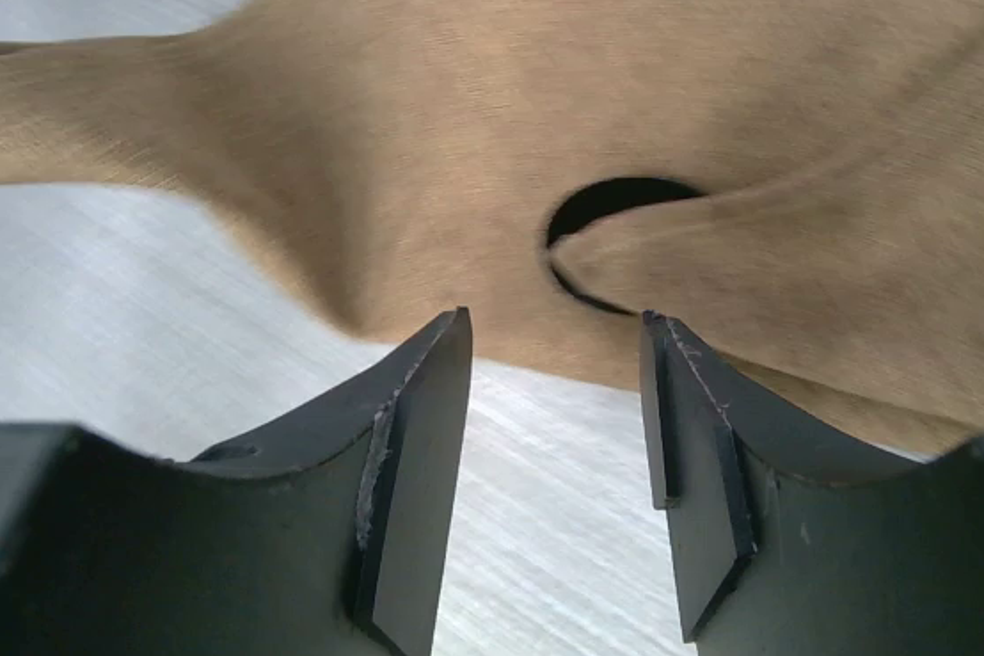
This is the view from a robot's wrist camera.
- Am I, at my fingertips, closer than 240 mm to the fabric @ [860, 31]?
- yes
